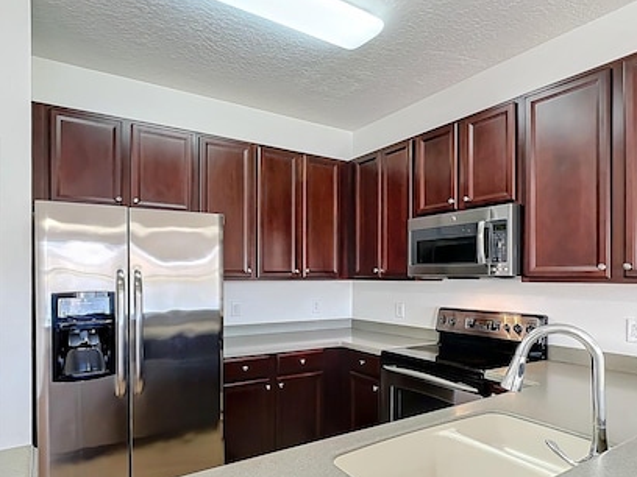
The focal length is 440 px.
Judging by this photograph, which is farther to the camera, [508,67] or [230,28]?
[508,67]

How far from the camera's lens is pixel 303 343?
3025mm

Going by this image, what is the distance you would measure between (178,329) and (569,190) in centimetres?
204

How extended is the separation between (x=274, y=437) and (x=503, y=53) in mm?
2694

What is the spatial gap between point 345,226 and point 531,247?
5.18 ft

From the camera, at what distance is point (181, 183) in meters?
2.86

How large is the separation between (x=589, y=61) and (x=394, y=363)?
1.87 metres

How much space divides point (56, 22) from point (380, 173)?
2.14 meters

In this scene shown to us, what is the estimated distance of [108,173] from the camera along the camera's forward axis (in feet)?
8.52

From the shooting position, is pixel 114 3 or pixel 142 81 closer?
pixel 114 3

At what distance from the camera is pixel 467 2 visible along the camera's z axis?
7.18ft

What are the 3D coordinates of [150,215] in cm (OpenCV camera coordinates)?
(-87, -11, 224)

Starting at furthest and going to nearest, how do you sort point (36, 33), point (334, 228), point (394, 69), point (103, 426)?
point (334, 228) → point (394, 69) → point (36, 33) → point (103, 426)

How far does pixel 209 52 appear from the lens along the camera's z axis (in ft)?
8.44

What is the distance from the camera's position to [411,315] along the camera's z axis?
3319mm

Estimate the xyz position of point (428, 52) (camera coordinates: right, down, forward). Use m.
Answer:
(0.62, -1.04, 2.65)

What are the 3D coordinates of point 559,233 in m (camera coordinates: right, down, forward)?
(1.14, -0.01, 2.16)

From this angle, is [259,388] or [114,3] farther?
[259,388]

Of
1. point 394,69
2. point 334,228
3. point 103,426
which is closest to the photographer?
point 103,426

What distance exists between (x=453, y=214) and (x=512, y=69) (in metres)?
0.91

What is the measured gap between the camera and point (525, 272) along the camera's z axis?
2.31m

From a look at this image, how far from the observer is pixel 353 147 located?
13.2ft

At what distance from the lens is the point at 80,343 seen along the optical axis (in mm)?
2004
